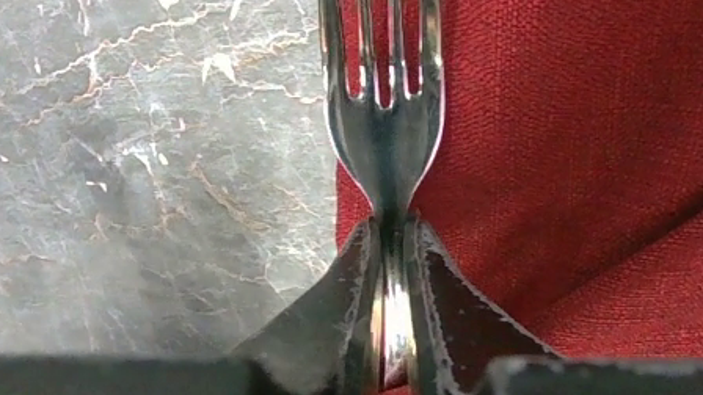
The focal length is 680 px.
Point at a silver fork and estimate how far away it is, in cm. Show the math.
Pixel: (383, 126)
Edge pixels: (337, 154), (436, 149)
Span in the image = sqrt((436 - 337)**2 + (154 - 149)**2) = 99 px
True span ~ 2.0 cm
Depth = focal length * true span / span in the image = 680 * 2.0 / 99 = 13.7 cm
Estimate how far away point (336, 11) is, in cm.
14.5
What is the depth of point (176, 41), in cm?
19.0
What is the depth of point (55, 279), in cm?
25.5
